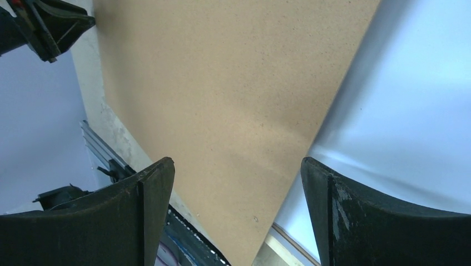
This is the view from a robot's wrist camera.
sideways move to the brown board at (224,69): 0.012 m left.
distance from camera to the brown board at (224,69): 0.212 m.
